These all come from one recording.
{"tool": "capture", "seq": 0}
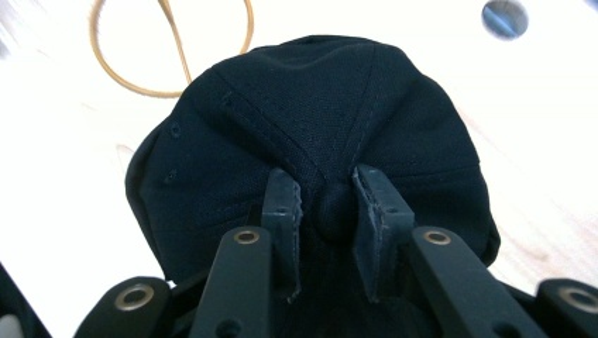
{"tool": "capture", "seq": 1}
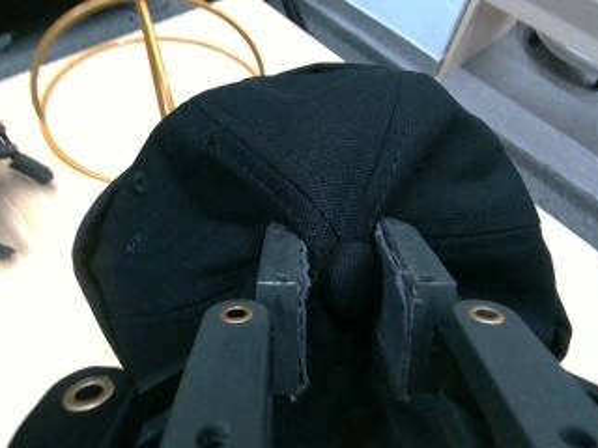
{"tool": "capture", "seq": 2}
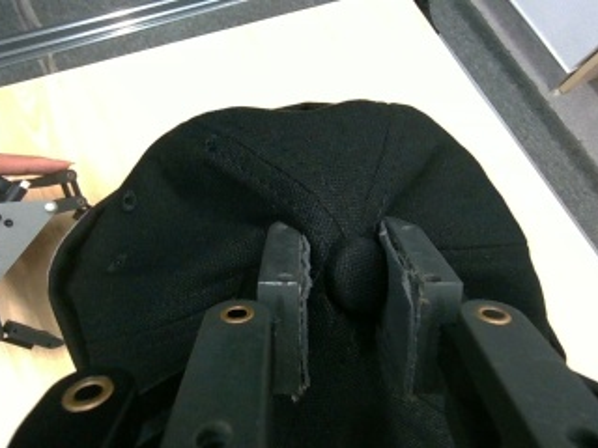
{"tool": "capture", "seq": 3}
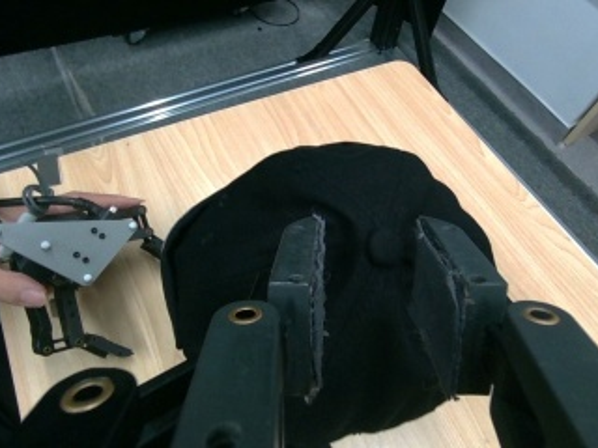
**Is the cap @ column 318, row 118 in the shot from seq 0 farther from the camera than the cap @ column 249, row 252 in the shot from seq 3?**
No.

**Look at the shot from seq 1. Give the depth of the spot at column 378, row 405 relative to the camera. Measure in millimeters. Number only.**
103

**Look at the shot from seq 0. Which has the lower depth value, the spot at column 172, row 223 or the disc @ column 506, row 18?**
spot at column 172, row 223

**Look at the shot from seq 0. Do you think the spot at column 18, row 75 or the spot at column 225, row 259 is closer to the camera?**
spot at column 225, row 259

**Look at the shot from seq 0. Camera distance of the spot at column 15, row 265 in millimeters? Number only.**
254

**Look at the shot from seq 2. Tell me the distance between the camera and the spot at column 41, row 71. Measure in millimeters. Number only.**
1166

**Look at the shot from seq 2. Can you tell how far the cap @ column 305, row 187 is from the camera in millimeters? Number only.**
111

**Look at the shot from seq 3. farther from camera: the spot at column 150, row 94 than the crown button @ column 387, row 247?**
Yes.

